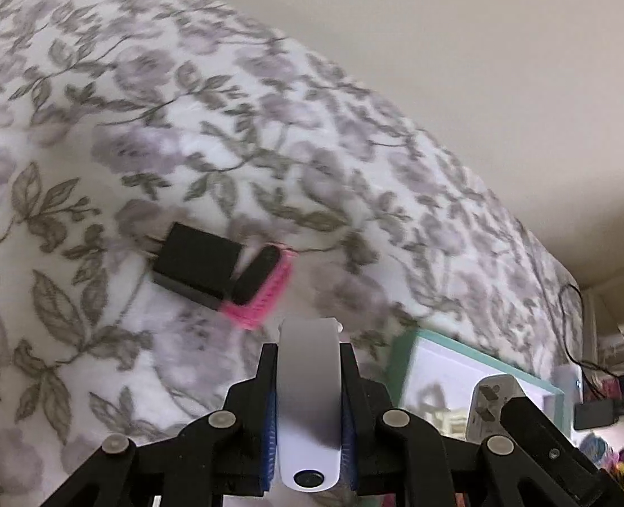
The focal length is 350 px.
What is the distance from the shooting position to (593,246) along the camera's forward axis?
1.648ft

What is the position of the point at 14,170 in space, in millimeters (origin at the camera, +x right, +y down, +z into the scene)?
(-224, -66, 184)

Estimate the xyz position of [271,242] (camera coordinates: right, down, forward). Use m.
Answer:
(-0.031, -0.009, 0.265)

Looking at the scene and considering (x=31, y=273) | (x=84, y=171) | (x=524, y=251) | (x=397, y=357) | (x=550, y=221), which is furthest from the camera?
(x=550, y=221)

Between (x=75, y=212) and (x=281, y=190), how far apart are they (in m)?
0.165

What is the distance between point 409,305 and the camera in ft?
0.987

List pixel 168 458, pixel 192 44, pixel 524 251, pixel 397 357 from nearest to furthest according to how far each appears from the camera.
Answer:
pixel 168 458, pixel 397 357, pixel 192 44, pixel 524 251

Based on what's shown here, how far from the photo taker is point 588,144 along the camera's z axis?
1.233 feet

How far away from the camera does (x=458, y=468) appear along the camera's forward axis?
61mm

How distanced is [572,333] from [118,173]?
0.671 m

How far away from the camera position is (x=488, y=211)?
440 mm

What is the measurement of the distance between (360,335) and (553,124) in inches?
16.28

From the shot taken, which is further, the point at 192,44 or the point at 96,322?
the point at 192,44

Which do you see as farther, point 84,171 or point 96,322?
point 84,171

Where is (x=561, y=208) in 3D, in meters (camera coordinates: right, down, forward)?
(0.427, -0.081, 0.477)

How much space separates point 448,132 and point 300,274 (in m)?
0.322

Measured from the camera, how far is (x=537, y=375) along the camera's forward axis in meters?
0.366

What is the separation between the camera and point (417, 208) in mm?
362

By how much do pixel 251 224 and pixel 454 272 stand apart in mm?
222

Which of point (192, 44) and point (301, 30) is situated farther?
point (301, 30)

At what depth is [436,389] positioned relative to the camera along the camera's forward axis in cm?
27.9

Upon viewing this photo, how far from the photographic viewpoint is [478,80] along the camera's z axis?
0.380m

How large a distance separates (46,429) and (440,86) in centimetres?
53.4
